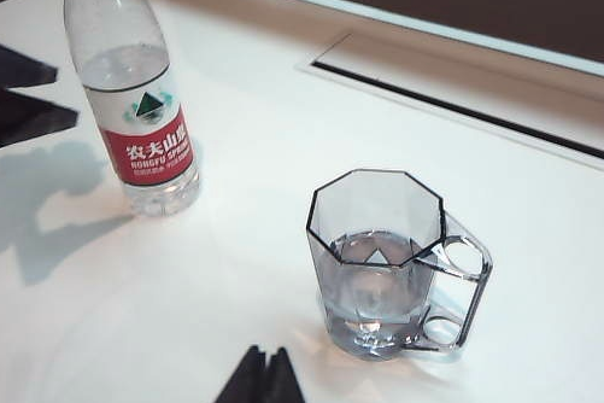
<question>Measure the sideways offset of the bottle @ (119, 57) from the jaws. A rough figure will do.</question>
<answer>left: 13 cm</answer>
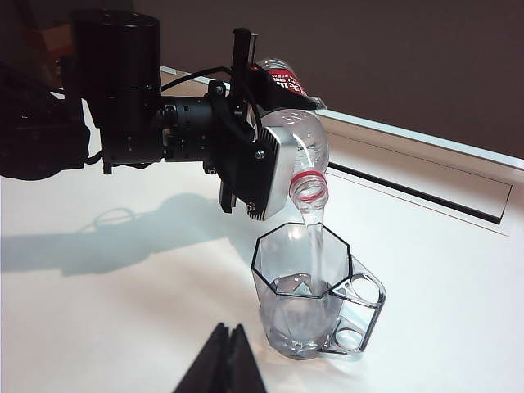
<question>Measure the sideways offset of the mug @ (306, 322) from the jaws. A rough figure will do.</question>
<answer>right: 4 cm</answer>
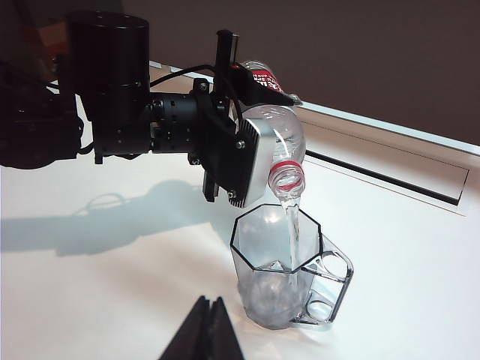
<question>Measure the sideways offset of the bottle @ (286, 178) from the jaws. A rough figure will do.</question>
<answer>right: 4 cm</answer>
